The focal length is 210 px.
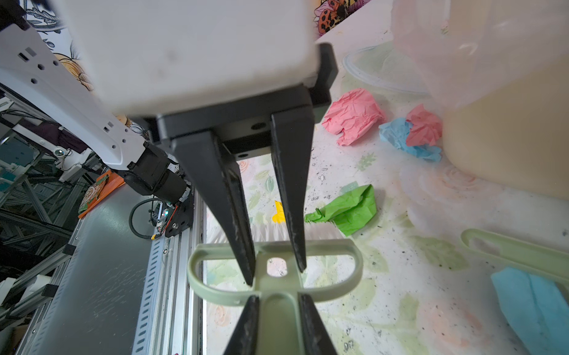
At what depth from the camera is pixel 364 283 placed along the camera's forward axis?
0.750 ft

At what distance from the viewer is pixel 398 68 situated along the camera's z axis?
39.5cm

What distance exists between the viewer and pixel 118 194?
2.275 feet

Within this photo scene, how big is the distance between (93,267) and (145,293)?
0.271 metres

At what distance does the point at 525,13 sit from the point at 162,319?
1.613ft

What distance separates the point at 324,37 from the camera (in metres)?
0.602

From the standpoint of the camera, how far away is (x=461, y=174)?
0.247 metres

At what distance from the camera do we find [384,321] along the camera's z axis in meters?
0.202

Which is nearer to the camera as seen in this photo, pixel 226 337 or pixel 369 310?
pixel 369 310

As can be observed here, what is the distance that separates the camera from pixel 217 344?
0.867 feet

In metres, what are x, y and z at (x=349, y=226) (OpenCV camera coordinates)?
(0.084, 0.060, 0.265)

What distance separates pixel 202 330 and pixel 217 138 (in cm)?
31.3

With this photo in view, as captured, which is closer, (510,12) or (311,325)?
(311,325)

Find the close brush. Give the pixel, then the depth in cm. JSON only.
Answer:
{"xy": [274, 292], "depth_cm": 8.8}

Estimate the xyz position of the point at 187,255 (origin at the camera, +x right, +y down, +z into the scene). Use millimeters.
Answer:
(-187, 140, 382)

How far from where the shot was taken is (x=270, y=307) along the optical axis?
0.259 feet

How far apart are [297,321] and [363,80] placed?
443mm

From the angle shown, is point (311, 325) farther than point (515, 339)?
No
